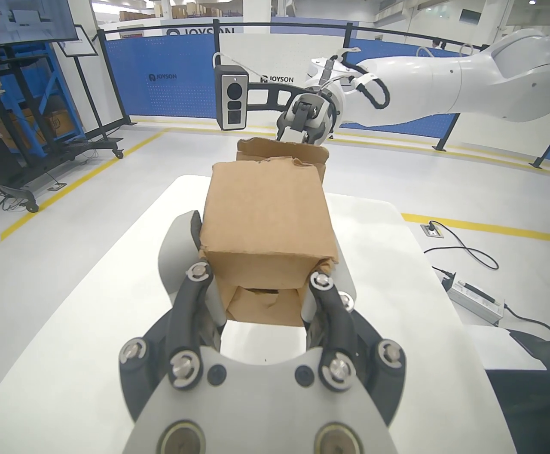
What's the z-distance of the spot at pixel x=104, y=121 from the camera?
~2.56m.
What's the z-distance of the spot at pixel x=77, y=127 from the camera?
~2.16m.
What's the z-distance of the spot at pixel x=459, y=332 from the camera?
~0.28m.
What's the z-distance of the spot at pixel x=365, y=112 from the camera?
~0.28m.
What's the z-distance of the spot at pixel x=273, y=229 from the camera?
~0.10m.
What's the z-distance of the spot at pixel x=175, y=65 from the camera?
~2.35m.
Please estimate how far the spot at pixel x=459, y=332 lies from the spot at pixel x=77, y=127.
~3.29m.
